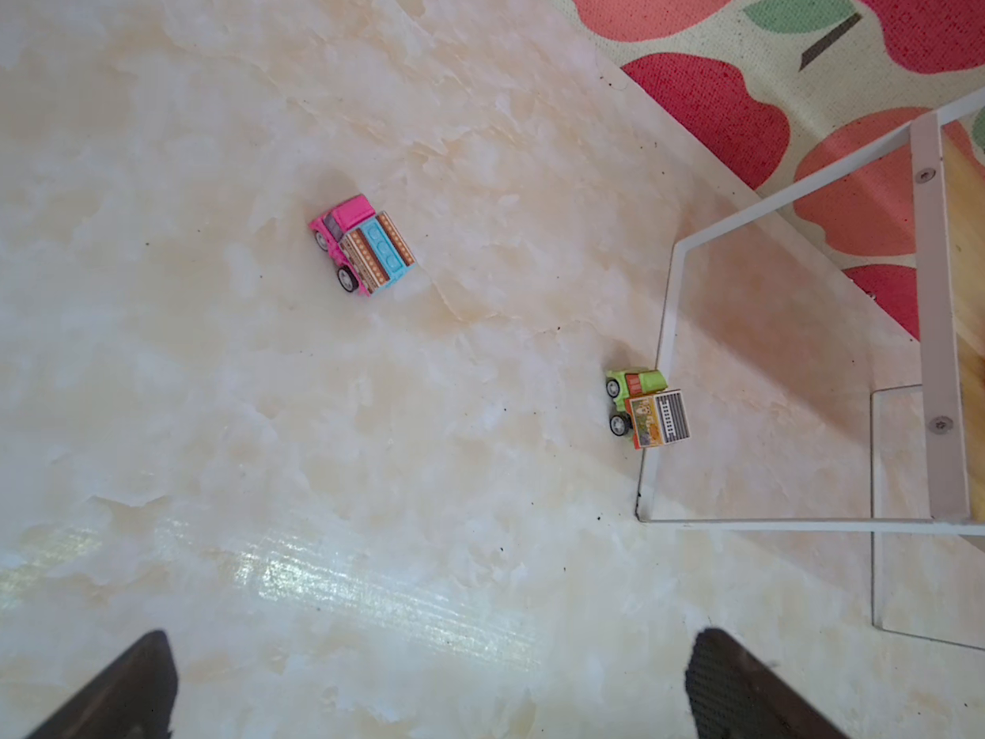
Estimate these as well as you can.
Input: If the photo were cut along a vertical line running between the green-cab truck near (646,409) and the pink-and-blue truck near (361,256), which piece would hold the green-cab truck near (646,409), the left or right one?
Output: right
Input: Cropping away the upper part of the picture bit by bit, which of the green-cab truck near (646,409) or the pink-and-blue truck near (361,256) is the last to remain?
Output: the green-cab truck
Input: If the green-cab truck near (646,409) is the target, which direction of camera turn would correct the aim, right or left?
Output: right
